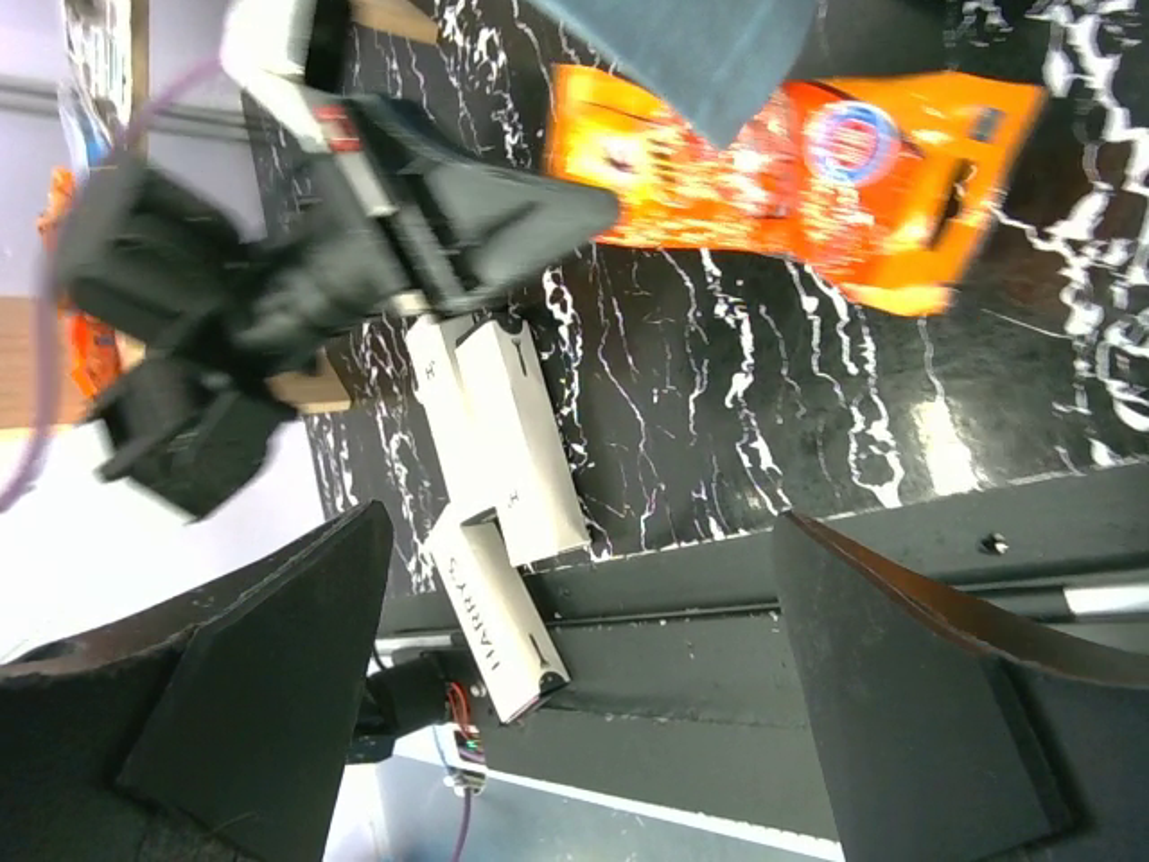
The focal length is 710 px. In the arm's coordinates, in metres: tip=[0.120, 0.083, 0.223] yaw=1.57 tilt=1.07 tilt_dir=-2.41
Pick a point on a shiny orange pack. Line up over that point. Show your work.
Shiny orange pack: pixel (864, 178)
Where the gripper would land: (989, 430)
Error right in the picture ≈ -0.013 m
Error up in the picture ≈ 0.089 m
Picture right, in the arm's axes = (cos(yaw), sin(yaw)) = (cos(1.57), sin(1.57)) = (0.001, 1.000)
Picture up, in the arm's axes = (-sin(yaw), cos(yaw)) = (-1.000, 0.001)
Move = error right × picture right + error up × picture up = -0.013 × (0.001, 1.000) + 0.089 × (-1.000, 0.001) = (-0.089, -0.013) m
Target = tip + move = (0.120, 0.083) + (-0.089, -0.013) = (0.031, 0.070) m
Length of the move = √((-0.089)² + (-0.013)²) = 0.090 m
Lined up to begin with (within 0.02 m)? 0.090 ≥ 0.02, so no
